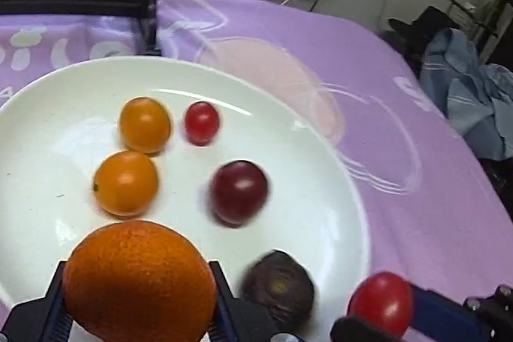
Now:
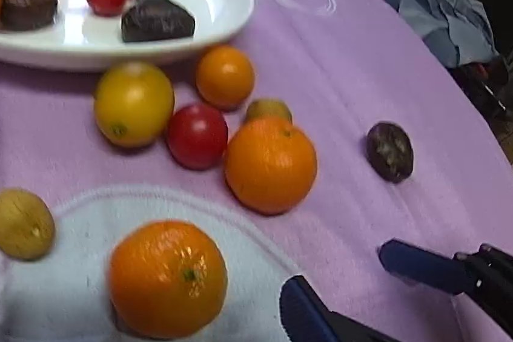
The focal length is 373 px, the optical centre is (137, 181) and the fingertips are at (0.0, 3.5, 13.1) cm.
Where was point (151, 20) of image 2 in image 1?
[275, 303]
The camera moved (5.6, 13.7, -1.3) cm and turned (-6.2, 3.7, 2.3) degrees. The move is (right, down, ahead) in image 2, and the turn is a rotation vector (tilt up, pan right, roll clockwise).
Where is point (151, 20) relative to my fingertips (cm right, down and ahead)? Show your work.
Match in image 1: (275, 303)
Lens distortion: too large to triangulate
Estimated depth: about 20.3 cm
Right of the camera: about 0.8 cm
Down from the camera: about -9.3 cm
Offset = (right, down, depth) - fingertips = (0.8, -9.3, 20.3) - (0.0, 3.5, 13.1) = (0.8, -12.8, 7.2) cm
Would closing now pinch that exact spot? no
